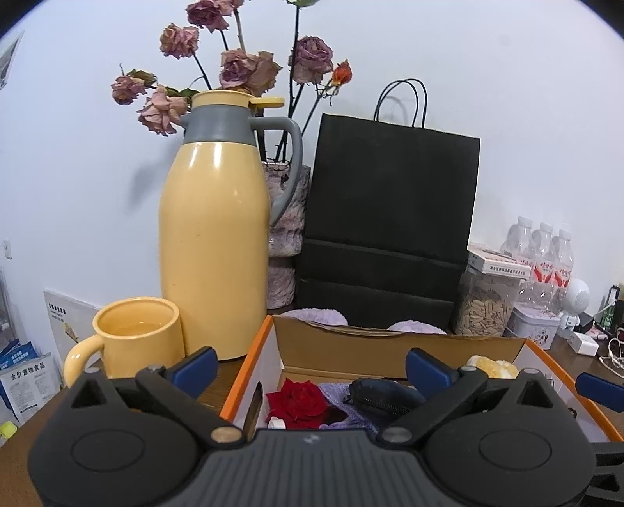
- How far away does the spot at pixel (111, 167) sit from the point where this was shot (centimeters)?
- 55.8 cm.
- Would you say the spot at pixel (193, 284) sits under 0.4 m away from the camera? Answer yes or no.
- Yes.
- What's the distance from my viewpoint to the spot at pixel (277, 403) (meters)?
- 0.234 m.
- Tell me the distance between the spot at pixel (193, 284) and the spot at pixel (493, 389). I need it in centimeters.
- 28.5 cm.
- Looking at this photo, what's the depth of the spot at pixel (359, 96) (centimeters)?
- 44.8 cm.
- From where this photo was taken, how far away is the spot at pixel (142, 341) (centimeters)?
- 22.0 cm.
